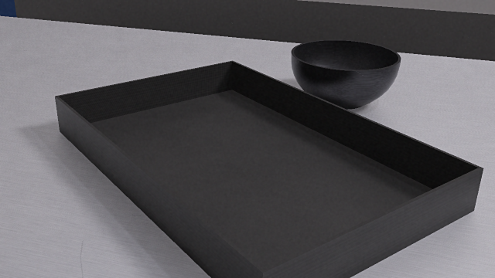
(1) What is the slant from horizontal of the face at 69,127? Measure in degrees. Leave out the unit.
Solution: 90
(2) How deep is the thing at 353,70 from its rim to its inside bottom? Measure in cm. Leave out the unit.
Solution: 5
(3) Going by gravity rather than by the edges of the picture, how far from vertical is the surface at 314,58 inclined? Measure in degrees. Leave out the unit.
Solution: 16
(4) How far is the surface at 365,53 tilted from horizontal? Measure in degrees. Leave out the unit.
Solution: 82
